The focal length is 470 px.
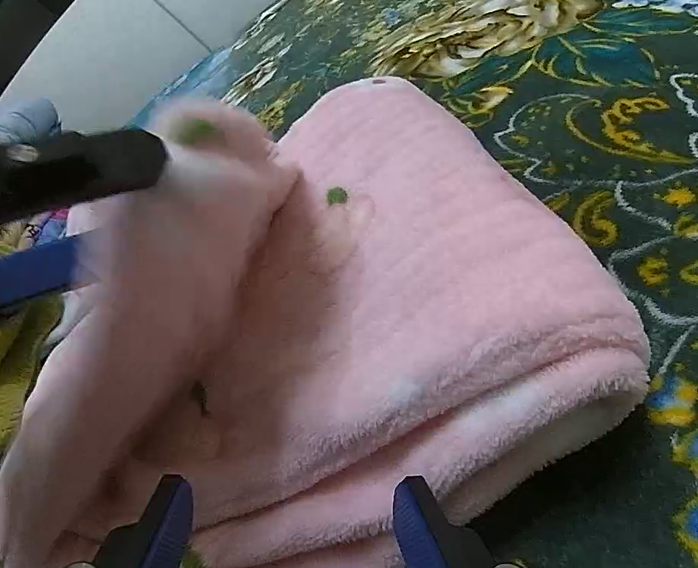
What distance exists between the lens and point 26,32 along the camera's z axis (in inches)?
53.64

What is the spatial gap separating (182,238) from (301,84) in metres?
0.44

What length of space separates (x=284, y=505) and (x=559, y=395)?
0.09 metres

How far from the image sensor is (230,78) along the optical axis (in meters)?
0.84

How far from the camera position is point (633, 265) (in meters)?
0.15

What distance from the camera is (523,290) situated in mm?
120

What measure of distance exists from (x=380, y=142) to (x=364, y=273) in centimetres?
7.4

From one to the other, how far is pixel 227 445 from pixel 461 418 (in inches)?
3.45

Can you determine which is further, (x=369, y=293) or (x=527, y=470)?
(x=369, y=293)

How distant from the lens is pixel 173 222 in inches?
5.89

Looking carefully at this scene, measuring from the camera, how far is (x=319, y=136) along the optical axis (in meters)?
0.23

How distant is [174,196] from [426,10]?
440 mm

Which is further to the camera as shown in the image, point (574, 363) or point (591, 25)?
point (591, 25)

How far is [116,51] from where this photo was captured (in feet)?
5.00

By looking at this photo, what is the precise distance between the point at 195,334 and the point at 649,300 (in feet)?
0.55

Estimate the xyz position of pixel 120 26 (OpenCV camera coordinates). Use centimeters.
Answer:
(-83.2, -105.8, 147.0)

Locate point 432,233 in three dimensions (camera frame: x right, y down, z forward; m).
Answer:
(0.028, -0.017, 0.155)

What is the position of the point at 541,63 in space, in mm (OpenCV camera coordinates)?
(130, -150, 268)

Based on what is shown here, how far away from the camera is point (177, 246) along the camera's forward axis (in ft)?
0.50

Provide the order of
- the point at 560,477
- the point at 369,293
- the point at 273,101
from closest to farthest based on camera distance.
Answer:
1. the point at 560,477
2. the point at 369,293
3. the point at 273,101

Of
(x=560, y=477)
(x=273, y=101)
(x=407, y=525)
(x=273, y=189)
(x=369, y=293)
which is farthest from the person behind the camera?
(x=273, y=101)

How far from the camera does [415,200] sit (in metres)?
0.17

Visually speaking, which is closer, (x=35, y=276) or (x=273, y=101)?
(x=35, y=276)
